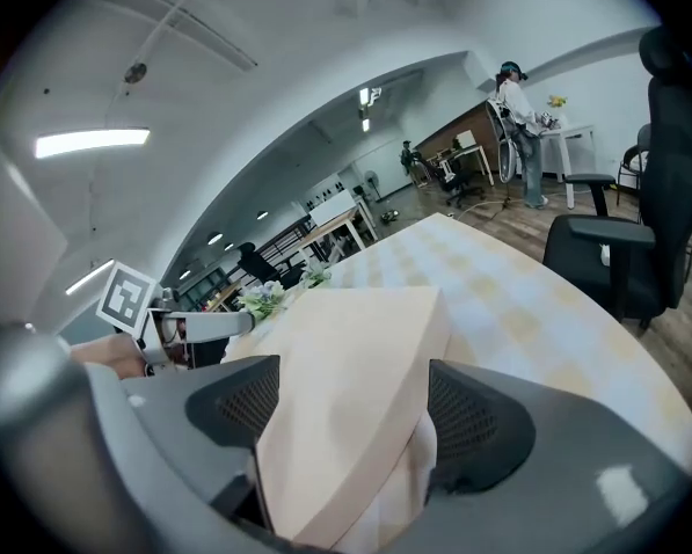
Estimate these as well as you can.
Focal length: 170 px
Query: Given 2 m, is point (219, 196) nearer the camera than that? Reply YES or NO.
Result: NO
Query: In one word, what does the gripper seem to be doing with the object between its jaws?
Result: Grasping
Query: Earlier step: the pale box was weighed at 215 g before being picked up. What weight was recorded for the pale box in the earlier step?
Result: The recorded weight was 215 g.
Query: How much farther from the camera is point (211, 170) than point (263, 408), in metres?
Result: 2.063
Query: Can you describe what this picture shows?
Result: A gripper holds a pale, box-like object over a table with a checkered cloth, in a large room with desks, office chairs and a person standing in the background.
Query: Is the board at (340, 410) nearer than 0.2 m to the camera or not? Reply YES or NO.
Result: YES
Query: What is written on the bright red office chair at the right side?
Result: The chair is black, not red.
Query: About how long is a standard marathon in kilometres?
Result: About 42.2 kilometres
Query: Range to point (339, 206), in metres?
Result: 2.151
